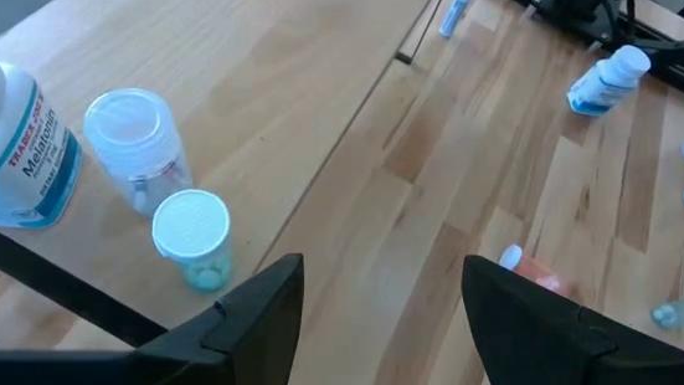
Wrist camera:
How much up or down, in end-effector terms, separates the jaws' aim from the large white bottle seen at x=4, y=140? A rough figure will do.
up by 28 millimeters
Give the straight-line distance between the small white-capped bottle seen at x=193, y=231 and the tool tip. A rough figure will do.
~75 millimeters
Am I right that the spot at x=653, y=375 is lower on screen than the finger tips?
yes
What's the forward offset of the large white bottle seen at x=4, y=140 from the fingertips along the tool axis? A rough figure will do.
~47 millimeters
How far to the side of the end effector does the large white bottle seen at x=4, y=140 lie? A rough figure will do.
left by 137 millimeters
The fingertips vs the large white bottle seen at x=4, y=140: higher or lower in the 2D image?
lower
